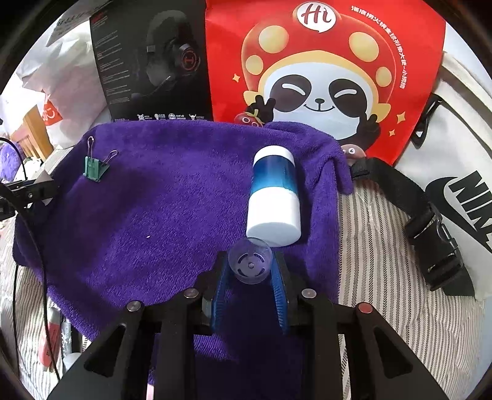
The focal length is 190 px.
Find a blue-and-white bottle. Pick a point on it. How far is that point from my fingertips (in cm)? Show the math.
Where the fingertips would meet: at (251, 260), depth ≈ 12.9 cm
Blue-and-white bottle: at (273, 197), depth ≈ 11.8 cm
Ahead = object depth - fingertip depth = 11.8 - 12.9 = -1.1 cm
Right of the fingertips ≈ 1.4 cm
Down from the fingertips ≈ -4.4 cm
Straight-line distance = sqrt(ahead^2 + right^2 + down^2) = sqrt((-1.1)^2 + 1.4^2 + (-4.4)^2) = 4.7 cm
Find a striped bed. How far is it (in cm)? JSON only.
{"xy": [384, 261], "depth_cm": 13.0}
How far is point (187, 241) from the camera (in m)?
0.135
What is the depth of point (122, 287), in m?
0.110
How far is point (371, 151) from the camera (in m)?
0.171
